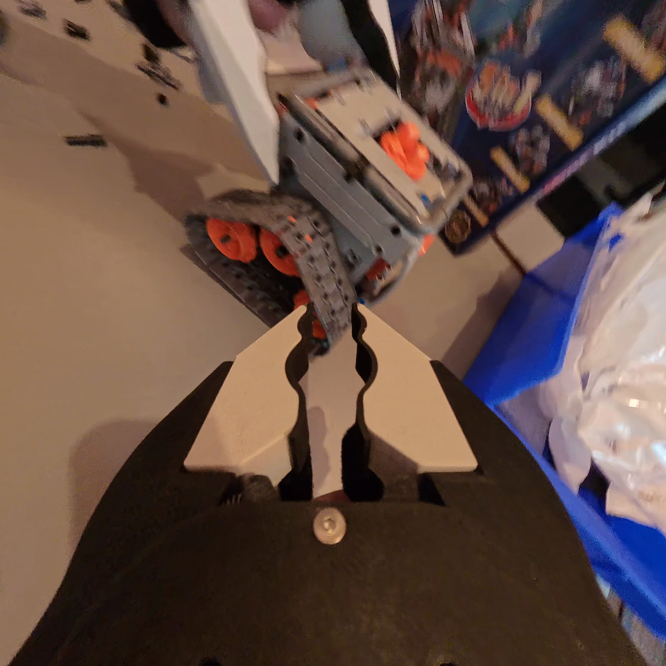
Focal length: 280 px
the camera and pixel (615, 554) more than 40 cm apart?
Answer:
No.
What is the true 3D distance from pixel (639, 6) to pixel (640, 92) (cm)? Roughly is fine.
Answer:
5 cm or so.
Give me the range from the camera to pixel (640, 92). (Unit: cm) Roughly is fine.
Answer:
I'd say 19 cm.
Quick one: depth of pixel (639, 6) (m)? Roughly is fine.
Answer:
Estimated at 0.18 m.
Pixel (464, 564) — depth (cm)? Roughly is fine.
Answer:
It's 5 cm away.
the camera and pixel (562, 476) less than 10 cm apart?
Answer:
No.
